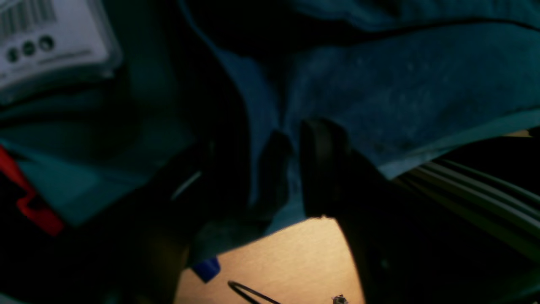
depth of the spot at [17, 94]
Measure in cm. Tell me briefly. Roughly 7.8 centimeters from the viewpoint.
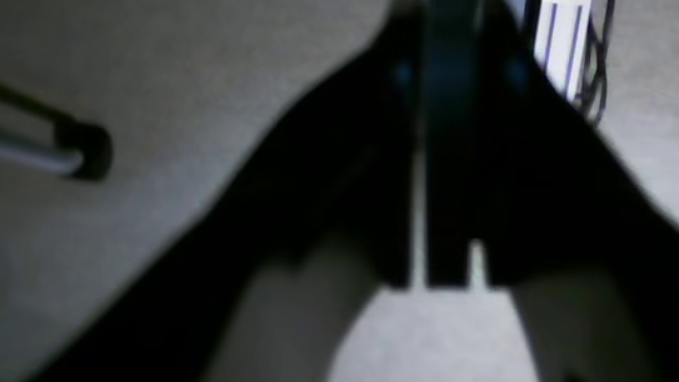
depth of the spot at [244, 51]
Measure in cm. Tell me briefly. Roughly 88.5 centimeters from the viewpoint.
